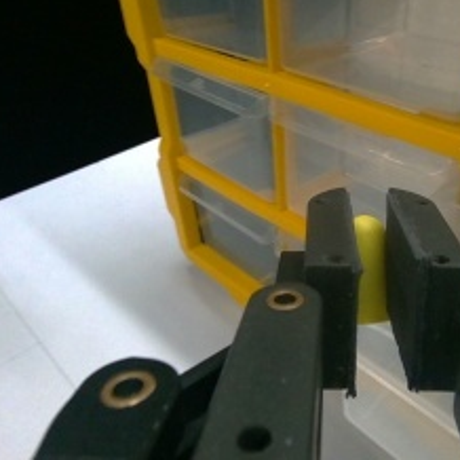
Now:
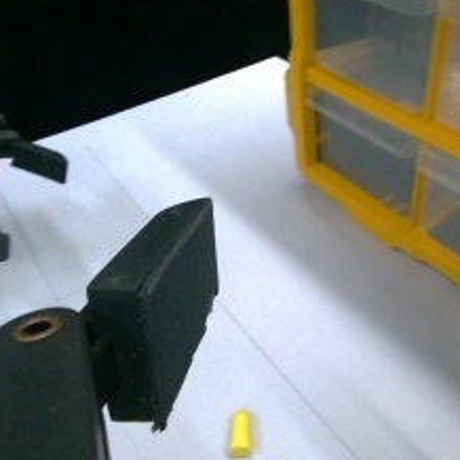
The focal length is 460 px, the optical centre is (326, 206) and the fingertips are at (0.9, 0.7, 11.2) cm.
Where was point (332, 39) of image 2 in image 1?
[199, 125]
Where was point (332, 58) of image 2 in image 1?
[201, 144]
